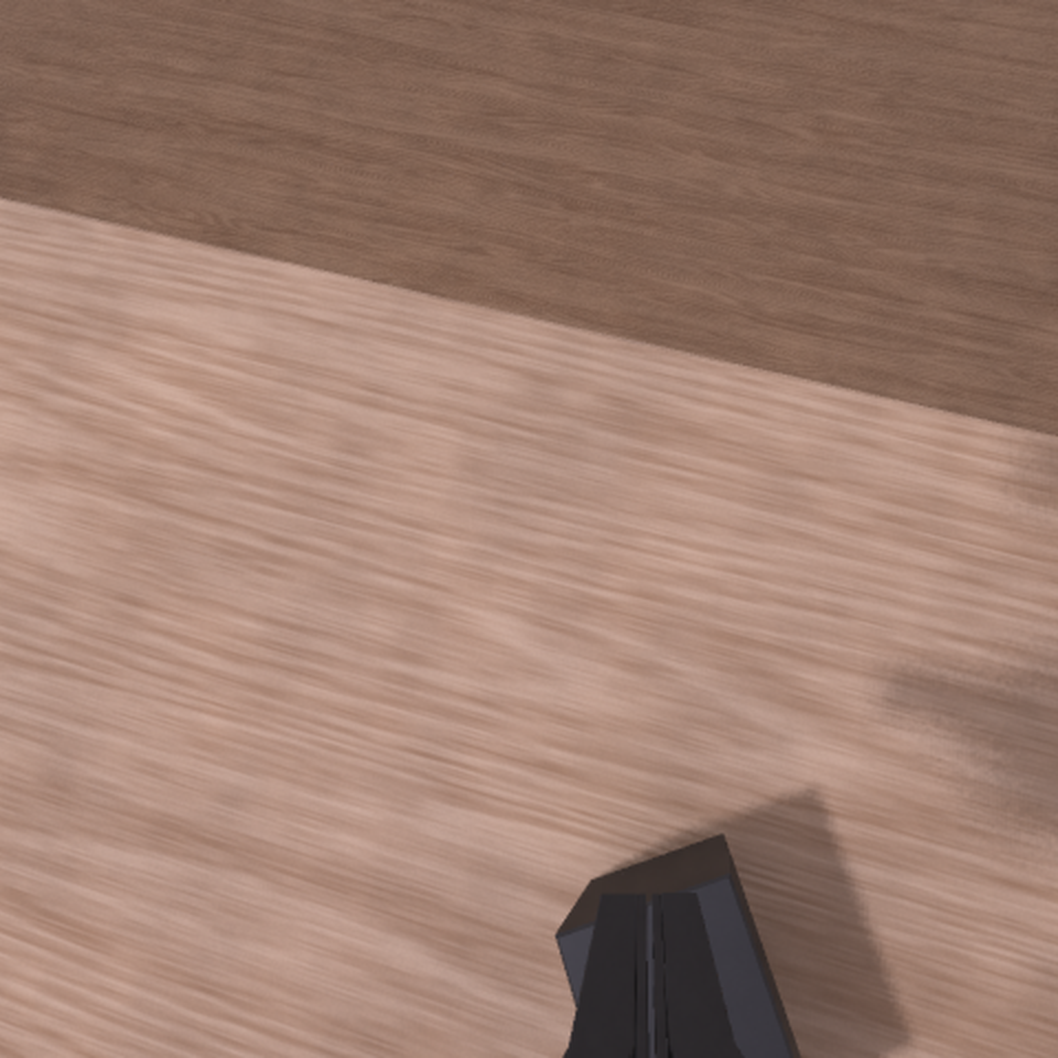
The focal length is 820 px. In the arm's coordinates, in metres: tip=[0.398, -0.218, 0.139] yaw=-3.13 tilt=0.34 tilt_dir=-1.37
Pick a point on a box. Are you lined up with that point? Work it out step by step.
Box: at (726, 935)
Spot straight below the gripper: (679, 807)
Offset right in the image ≈ 0.012 m
Offset up in the image ≈ -0.020 m
Image right, in the arm's axes = (cos(yaw), sin(yaw)) = (cos(-3.13), sin(-3.13)) = (-1.000, -0.012)
Image up, in the arm's axes = (-sin(yaw), cos(yaw)) = (0.012, -1.000)
Move = offset right · image right + offset up · image up = 0.012 · (-1.000, -0.012) + (-0.020) · (0.012, -1.000) = (-0.012, 0.020) m
Goal = tip + move = (0.398, -0.218) + (-0.012, 0.020) = (0.386, -0.198) m
Distance to move = √((-0.012)² + 0.020²) = 0.023 m
Lined up (within 0.02 m)? 0.023 ≥ 0.02, so no
